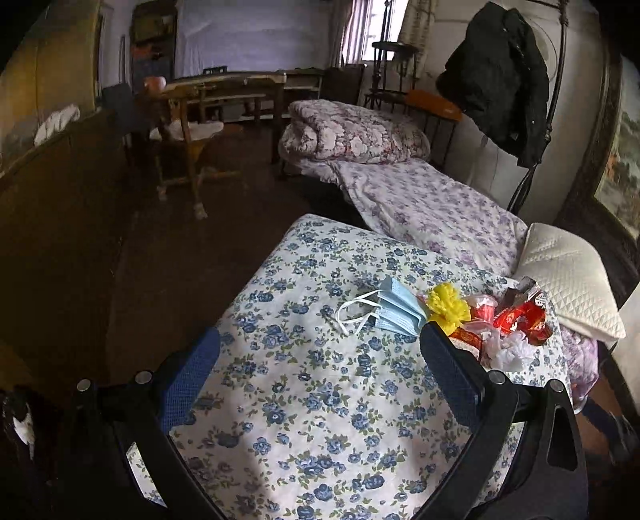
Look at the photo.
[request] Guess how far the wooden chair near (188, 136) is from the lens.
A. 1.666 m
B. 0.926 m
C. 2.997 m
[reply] B
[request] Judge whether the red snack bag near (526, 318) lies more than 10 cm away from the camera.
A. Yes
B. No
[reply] A
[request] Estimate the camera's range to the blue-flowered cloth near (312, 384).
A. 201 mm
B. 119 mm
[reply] A
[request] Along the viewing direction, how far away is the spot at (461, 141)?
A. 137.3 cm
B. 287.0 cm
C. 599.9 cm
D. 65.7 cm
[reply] A
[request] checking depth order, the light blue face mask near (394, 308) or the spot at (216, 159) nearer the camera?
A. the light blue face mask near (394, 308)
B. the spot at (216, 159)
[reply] A
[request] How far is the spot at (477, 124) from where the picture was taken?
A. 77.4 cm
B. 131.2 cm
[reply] A
